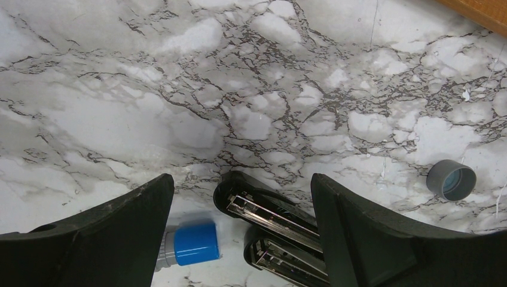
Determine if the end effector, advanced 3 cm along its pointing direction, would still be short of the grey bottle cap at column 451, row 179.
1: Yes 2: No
1
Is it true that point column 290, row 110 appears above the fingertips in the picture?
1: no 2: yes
2
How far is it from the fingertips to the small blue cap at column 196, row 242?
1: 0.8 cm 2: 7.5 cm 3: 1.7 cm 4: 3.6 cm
2
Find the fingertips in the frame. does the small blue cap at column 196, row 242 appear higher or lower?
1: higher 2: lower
2
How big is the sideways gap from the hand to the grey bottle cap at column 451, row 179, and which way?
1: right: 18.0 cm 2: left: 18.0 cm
1
